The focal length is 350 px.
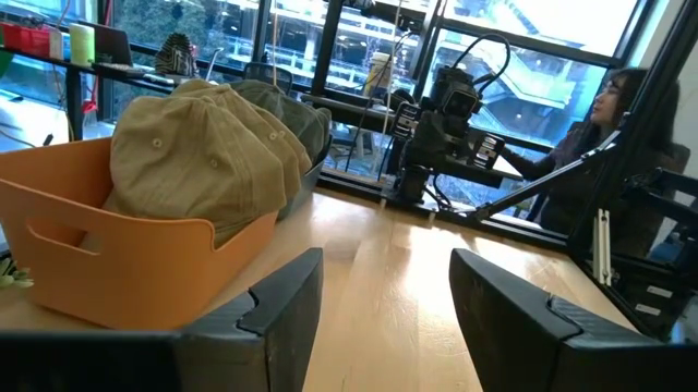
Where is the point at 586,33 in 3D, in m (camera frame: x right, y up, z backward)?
(1.865, 1.335, -2.786)

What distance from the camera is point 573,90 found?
9.604ft

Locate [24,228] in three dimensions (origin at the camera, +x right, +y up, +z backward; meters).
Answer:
(-0.247, -0.021, -0.263)

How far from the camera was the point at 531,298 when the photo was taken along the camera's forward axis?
0.228 ft

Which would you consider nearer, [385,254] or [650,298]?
[385,254]

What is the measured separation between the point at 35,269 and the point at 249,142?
202 millimetres

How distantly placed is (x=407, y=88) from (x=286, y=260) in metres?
1.033

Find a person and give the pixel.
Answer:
(622, 98)

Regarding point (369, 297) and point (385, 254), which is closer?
point (369, 297)

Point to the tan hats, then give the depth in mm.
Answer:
(207, 152), 311 mm

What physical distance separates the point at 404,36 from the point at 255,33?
246.4 centimetres

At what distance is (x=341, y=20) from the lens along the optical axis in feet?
3.972

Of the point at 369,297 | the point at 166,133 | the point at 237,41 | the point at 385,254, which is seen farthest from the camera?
the point at 237,41

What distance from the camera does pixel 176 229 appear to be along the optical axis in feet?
0.827

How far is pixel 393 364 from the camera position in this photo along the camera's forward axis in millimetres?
342

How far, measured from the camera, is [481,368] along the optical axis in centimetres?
8.2

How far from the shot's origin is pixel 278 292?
0.238 ft

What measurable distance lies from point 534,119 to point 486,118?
398 millimetres

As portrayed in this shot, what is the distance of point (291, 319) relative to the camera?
0.235ft
